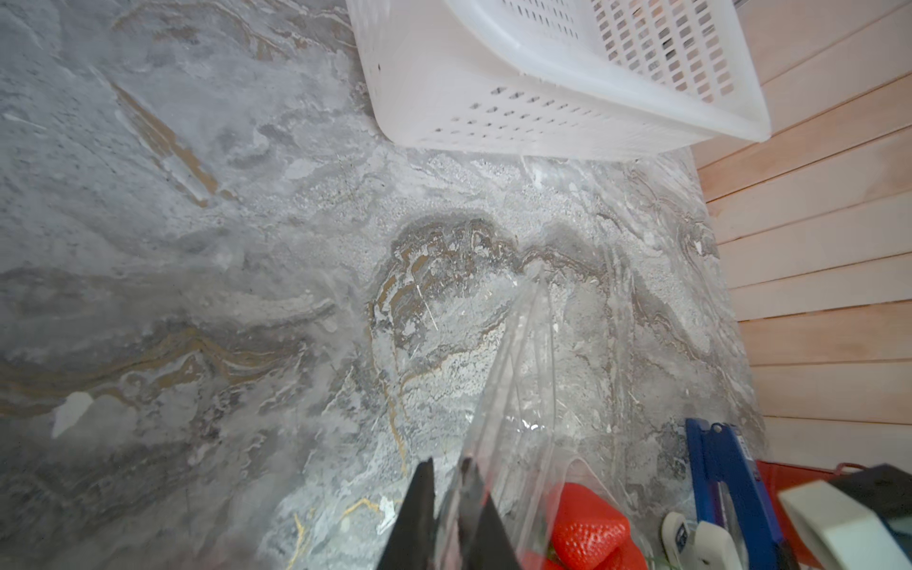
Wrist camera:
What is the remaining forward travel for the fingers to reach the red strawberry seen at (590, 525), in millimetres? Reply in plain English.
The along-axis distance from the fingertips to the red strawberry seen at (590, 525) works out to 33 millimetres.
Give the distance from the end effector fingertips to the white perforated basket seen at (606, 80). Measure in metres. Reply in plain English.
Distance from the claw tips to the white perforated basket seen at (606, 80) is estimated at 0.15 metres.
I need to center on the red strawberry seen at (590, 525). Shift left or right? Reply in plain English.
To bring the tool in line with the red strawberry seen at (590, 525), nudge it right.
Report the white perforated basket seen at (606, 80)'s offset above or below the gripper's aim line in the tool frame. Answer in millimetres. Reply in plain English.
The up/down move of the end effector in its own frame that lines it up with the white perforated basket seen at (606, 80) is 101 millimetres up.
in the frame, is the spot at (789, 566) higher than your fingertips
No.
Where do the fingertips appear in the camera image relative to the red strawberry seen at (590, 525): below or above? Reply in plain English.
The fingertips appear above the red strawberry seen at (590, 525) in the camera image.
